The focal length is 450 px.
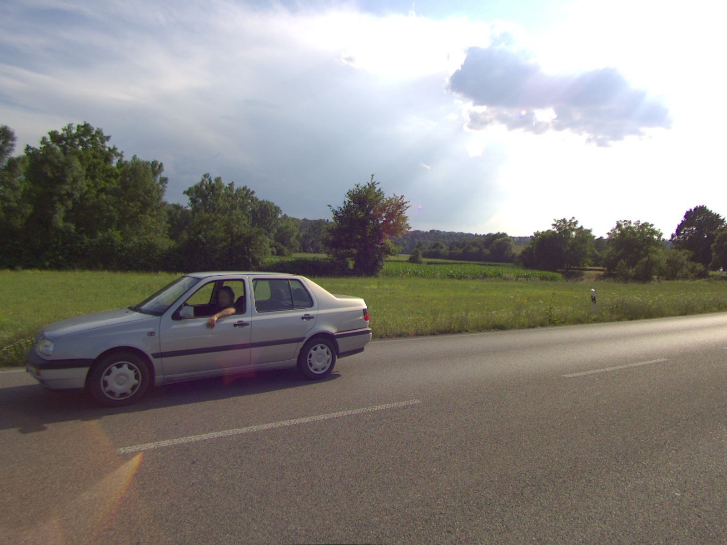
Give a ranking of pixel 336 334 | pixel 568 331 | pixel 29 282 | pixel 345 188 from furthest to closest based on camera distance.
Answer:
pixel 345 188 → pixel 29 282 → pixel 568 331 → pixel 336 334

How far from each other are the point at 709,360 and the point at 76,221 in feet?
136

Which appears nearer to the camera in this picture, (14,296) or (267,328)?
(267,328)

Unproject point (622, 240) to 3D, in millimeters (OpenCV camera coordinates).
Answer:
(41628, -5048, 74593)

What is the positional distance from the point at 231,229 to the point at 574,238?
6225 centimetres

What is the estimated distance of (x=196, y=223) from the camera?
37927 mm

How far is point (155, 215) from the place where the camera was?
41.6 metres

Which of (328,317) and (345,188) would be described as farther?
(345,188)

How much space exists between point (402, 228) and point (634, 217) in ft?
177

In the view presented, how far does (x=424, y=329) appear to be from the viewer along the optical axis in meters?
11.3

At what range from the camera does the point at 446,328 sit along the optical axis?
11636mm

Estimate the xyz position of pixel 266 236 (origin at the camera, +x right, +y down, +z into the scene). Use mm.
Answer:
(-9154, -3215, 41357)

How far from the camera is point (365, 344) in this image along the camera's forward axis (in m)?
6.59

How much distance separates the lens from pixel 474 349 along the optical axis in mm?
8511

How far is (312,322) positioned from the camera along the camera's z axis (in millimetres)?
5943

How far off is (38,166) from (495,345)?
38768 millimetres

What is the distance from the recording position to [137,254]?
1456 inches

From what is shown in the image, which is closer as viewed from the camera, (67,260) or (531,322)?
(531,322)

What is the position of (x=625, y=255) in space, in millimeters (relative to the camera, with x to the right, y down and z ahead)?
(42580, -2725, 75293)

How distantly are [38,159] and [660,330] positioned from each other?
4127 cm

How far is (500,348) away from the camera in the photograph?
8.87 meters

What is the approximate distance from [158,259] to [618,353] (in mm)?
35490

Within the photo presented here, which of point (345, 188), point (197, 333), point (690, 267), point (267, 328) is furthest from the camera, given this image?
point (690, 267)
